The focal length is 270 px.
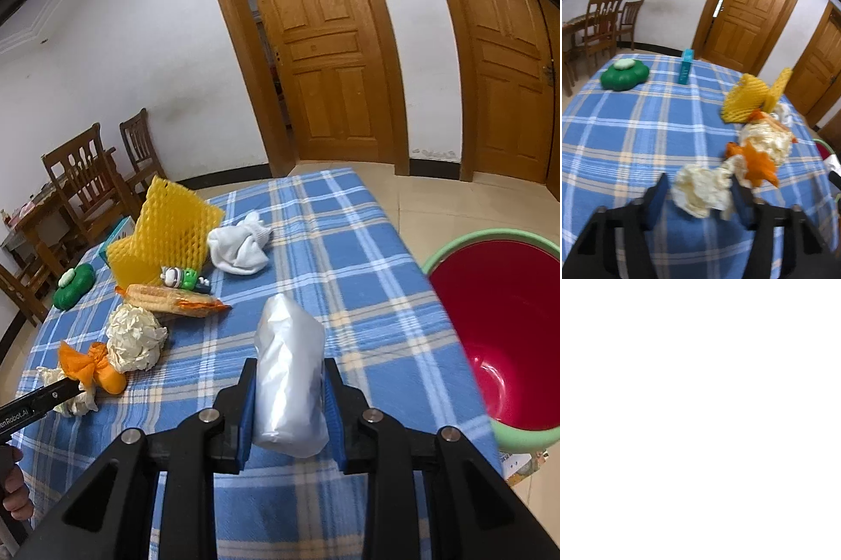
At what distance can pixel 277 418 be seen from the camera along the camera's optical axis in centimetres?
8.6

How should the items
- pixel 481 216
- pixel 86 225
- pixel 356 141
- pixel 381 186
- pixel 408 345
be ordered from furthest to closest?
pixel 356 141
pixel 381 186
pixel 86 225
pixel 481 216
pixel 408 345

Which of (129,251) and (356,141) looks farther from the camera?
(356,141)

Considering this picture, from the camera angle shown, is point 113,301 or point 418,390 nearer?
point 418,390

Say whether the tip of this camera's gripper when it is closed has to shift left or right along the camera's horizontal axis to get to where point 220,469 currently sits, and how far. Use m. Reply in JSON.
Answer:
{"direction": "left", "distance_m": 0.023}

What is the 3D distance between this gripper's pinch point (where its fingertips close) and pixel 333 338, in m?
0.063

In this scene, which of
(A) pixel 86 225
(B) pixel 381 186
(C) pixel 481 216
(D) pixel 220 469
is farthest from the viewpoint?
(B) pixel 381 186

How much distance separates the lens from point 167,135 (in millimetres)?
1856

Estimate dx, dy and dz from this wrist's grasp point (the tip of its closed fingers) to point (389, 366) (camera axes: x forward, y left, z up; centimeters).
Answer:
(2.6, -6.5, -0.9)

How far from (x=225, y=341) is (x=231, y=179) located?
2065mm

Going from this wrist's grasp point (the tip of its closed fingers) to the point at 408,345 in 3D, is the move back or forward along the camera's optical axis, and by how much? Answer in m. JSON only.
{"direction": "forward", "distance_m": 0.032}

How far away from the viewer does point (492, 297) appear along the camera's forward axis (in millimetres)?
284

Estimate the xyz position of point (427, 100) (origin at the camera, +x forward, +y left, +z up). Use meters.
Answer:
(1.101, -0.838, 1.072)

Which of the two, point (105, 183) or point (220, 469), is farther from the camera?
point (105, 183)

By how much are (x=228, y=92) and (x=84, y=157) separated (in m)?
1.036

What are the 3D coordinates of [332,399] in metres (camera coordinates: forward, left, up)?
(0.084, -0.018, -0.041)

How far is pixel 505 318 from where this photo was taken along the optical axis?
0.287 metres

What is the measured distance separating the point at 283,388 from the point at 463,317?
36.0cm

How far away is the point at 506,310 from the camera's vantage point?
27.8 cm

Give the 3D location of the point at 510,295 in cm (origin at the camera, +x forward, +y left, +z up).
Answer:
(26.1, -31.7, -1.4)

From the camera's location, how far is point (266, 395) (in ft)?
0.305

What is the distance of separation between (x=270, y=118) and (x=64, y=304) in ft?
5.786

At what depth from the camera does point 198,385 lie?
181 mm

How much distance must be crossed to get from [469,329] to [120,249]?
490 mm

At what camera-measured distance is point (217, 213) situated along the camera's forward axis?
0.846 feet

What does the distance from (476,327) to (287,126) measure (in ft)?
6.826

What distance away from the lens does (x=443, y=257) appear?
0.253 metres
